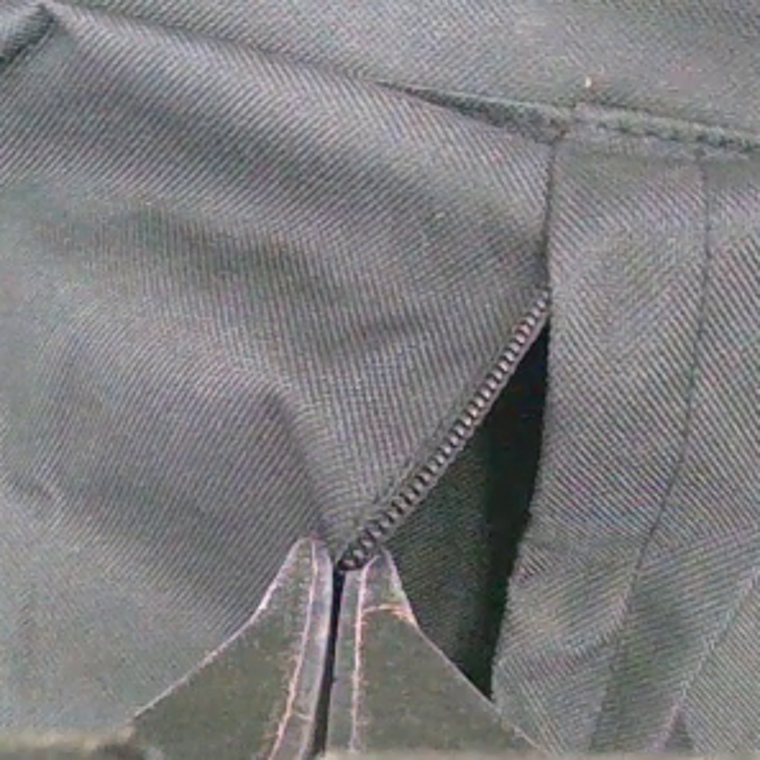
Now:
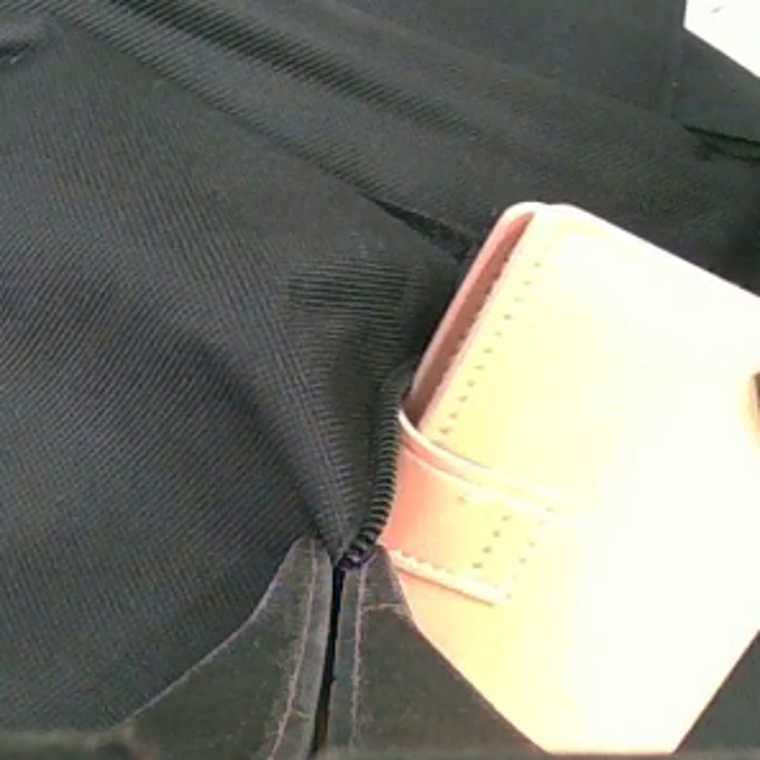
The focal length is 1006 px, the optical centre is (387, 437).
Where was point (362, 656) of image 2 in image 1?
on the gripper
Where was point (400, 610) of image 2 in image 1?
moved
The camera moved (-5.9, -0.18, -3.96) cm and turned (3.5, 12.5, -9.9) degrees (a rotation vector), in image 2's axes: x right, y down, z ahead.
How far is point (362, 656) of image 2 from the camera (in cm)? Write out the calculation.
Same point in image 1: it moves with the camera, so can't triangulate
Depth ≈ 9.8 cm
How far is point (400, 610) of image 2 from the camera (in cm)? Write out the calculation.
Same point in image 1: it moved, so can't triangulate
Depth ≈ 11.4 cm
